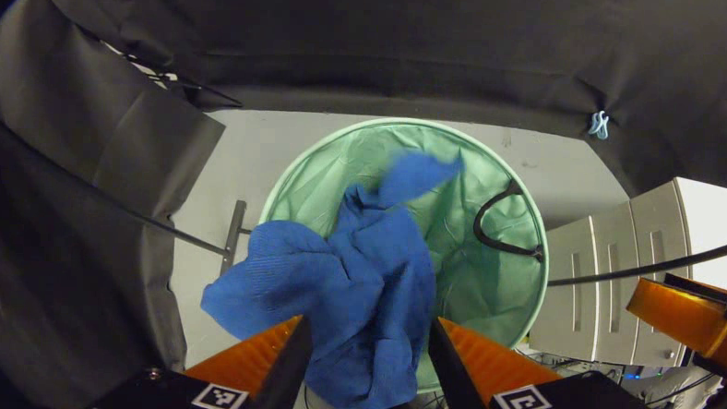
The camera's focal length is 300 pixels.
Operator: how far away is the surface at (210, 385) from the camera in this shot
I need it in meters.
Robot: Roughly 0.072 m
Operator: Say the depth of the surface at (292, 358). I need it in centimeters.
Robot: Roughly 11.6 cm
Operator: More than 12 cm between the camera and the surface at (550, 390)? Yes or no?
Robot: No
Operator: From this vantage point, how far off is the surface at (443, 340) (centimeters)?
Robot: Roughly 12.7 cm
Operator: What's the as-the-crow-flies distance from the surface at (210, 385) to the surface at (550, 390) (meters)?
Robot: Roughly 0.112 m
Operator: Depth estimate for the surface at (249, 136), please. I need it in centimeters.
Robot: Roughly 65.9 cm
